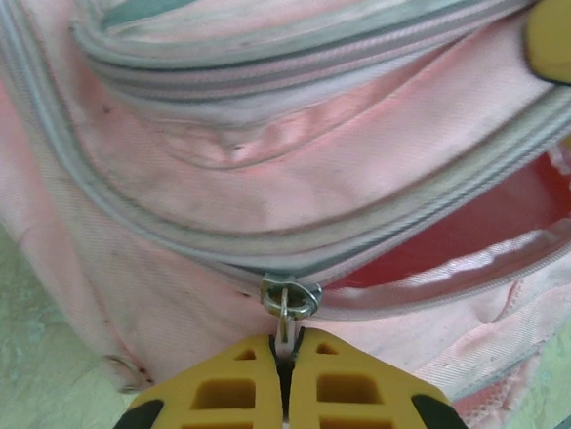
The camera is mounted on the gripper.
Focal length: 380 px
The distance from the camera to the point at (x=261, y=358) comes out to 78 mm.
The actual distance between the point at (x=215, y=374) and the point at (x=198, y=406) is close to 7 mm.
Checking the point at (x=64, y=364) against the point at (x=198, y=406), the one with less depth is the point at (x=198, y=406).
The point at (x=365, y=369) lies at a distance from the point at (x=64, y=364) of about 173 mm.
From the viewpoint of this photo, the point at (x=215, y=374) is 71 mm away.
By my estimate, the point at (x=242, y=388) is 71 mm from the camera.
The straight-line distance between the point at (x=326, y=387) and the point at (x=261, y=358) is 15 mm.
